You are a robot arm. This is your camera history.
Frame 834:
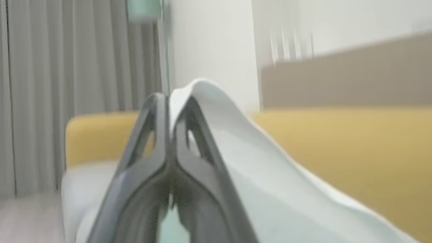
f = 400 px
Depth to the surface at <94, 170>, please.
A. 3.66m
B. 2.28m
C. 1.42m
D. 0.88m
B.
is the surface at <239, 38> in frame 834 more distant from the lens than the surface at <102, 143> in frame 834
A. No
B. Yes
A.
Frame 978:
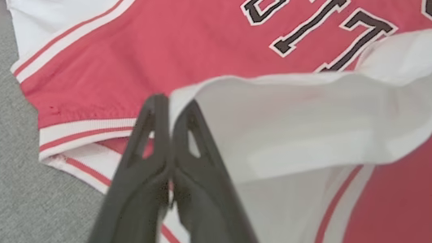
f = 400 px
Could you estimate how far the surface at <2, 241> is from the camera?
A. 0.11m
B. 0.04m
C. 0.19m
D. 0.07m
C.
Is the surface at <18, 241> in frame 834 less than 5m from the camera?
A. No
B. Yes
B.
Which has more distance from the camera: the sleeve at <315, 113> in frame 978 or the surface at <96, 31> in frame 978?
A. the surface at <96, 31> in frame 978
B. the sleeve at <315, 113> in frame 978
A.
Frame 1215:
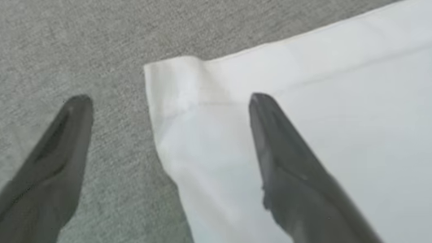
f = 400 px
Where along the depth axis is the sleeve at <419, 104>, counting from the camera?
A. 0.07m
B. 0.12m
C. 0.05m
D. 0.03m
B.
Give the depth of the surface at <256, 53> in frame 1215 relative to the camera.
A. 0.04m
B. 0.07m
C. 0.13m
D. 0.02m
C.
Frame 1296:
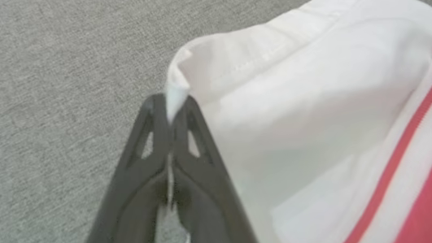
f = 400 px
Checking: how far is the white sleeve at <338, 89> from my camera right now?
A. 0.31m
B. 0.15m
B.
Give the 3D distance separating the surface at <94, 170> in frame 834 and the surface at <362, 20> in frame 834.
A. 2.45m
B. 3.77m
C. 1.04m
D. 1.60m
D.
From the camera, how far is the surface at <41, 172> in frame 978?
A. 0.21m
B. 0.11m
A.
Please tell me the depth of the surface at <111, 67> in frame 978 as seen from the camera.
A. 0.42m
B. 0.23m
B.
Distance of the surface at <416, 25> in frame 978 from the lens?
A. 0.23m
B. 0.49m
A.
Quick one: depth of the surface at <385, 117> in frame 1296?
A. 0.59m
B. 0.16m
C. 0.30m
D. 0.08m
B.
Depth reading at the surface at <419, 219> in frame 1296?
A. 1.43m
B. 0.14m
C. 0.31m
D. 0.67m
B.
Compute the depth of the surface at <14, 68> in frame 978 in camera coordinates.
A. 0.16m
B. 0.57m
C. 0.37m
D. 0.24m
D.
